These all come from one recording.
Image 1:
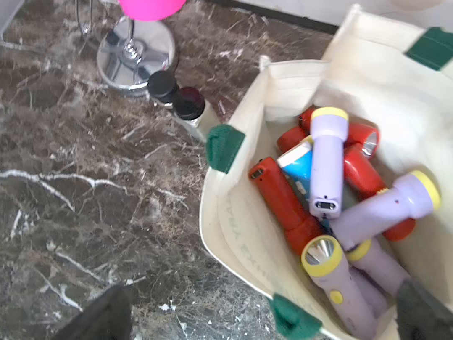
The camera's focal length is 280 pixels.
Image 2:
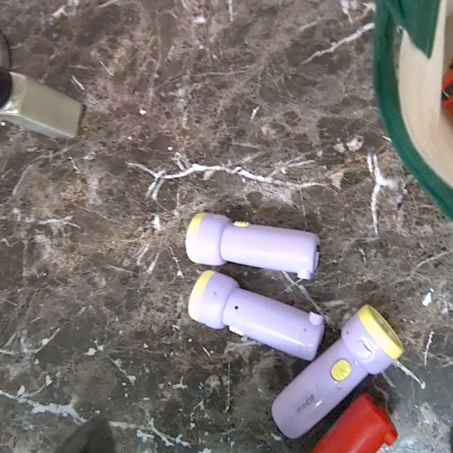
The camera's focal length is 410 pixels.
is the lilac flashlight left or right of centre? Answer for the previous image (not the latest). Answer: right
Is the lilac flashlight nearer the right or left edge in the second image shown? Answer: right
